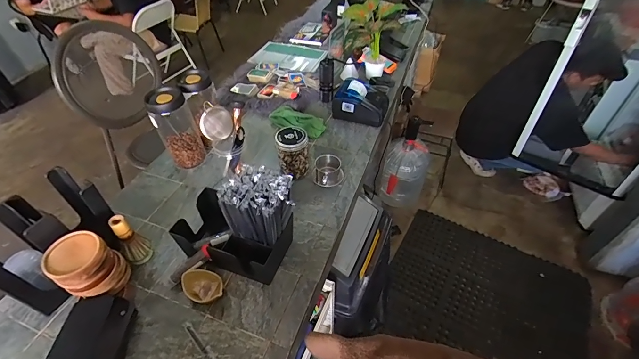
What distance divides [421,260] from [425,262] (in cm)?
2.0

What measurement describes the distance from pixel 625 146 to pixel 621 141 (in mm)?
41

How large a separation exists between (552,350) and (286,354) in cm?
161.1

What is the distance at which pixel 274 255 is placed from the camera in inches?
28.99

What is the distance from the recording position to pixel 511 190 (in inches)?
93.32

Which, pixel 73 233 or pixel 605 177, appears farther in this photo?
pixel 605 177

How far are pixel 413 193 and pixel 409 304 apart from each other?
0.758 meters

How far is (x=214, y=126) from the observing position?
2.881ft

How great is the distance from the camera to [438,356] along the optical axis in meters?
0.396

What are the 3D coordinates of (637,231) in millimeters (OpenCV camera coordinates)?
(1566, 257, 1568)

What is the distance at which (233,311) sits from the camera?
2.225ft

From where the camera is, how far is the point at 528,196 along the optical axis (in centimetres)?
222.1

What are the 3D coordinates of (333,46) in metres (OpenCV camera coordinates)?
(0.061, -0.588, 1.405)

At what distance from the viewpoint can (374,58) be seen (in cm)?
134.1

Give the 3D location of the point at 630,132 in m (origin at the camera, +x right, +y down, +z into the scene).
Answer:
(1.958, -0.298, 2.005)

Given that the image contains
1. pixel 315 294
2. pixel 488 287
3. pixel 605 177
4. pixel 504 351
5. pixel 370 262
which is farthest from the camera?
pixel 605 177

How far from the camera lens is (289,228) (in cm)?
77.9

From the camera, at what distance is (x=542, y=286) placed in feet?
5.789

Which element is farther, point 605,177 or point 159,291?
point 605,177

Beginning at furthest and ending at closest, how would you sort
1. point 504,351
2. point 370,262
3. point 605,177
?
1. point 605,177
2. point 504,351
3. point 370,262

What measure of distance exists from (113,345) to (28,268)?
0.253 m

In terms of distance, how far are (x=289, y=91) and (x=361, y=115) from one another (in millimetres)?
298
